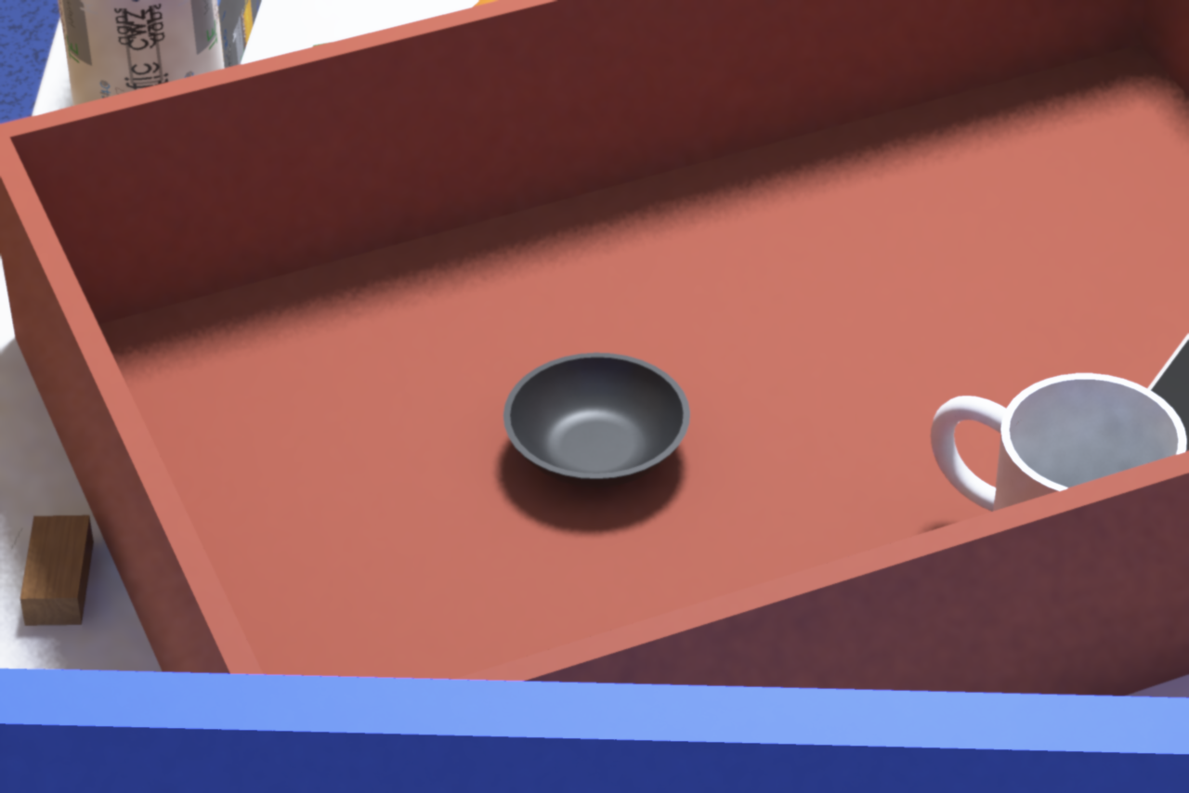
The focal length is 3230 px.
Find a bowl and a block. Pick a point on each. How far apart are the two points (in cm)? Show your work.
Bowl: at (596, 418), depth ≈ 143.7 cm
Block: at (57, 570), depth ≈ 135.5 cm
Difference across the image ≈ 23.5 cm
Depth difference = 143.7 - 135.5 = 8.2 cm
Total distance = √(difference across the image² + depth difference²) = √(23.5² + 8.2²) = 24.9 cm
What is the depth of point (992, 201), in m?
1.555
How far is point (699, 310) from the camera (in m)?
1.497
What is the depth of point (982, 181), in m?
1.567
